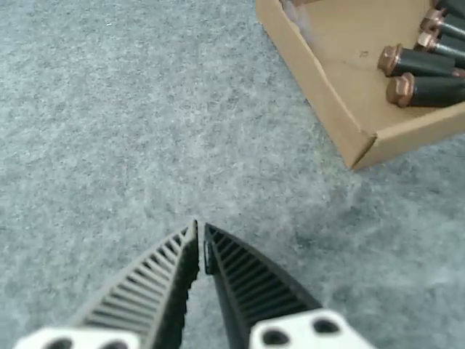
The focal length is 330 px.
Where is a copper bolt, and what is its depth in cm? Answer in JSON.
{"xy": [399, 91], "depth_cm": 22.3}
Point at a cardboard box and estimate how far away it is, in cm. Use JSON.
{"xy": [339, 80], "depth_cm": 24.6}
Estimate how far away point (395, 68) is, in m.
0.234
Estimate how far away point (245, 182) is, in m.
0.215
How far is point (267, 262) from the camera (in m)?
0.102
